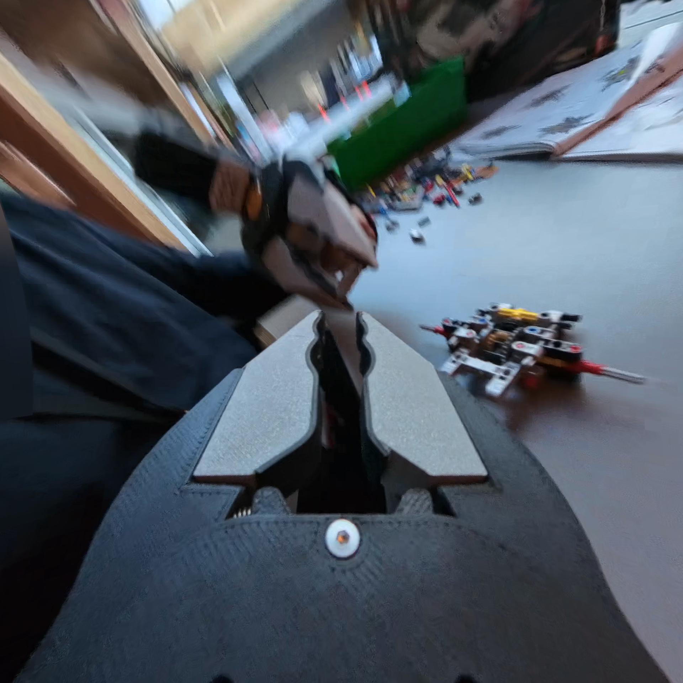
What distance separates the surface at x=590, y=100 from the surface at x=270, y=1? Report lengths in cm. The distance of the surface at x=590, y=100 from the surface at x=270, y=1 is about 660.4 cm.
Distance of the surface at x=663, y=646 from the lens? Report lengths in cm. Looking through the camera, the surface at x=663, y=646 is about 9.8 cm away.
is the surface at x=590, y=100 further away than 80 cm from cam no
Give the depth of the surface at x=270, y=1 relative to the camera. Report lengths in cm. The surface at x=270, y=1 has a depth from the camera of 445.3 cm.
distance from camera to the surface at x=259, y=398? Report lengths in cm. The surface at x=259, y=398 sits 8.4 cm from the camera.
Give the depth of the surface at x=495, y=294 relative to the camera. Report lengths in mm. The surface at x=495, y=294 sits 245 mm from the camera.
